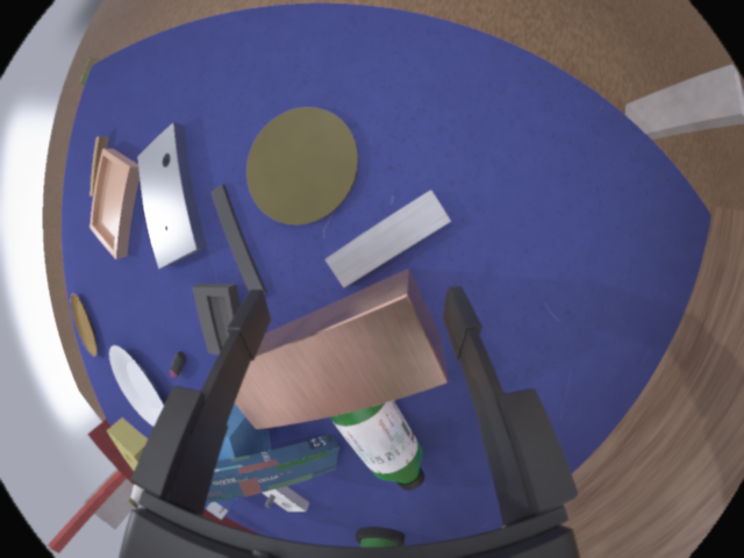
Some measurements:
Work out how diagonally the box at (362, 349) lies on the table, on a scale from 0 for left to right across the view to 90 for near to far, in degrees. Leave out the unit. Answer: 27
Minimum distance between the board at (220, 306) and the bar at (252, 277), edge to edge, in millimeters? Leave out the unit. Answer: 14
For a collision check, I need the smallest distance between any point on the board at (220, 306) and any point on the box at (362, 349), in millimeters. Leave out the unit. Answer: 7
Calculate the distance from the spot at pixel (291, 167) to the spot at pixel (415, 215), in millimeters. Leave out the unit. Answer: 100
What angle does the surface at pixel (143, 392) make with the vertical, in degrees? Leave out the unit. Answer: 89
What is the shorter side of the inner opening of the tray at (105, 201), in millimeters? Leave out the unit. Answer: 92
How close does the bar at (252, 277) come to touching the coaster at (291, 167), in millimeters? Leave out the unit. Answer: 24
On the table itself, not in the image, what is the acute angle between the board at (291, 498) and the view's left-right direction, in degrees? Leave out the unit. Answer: 55
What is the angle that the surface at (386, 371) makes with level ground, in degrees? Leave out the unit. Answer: 0
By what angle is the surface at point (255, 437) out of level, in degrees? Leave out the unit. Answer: 90
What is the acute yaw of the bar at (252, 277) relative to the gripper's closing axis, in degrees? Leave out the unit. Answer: 69
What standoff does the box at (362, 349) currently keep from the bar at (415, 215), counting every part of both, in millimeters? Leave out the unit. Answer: 8
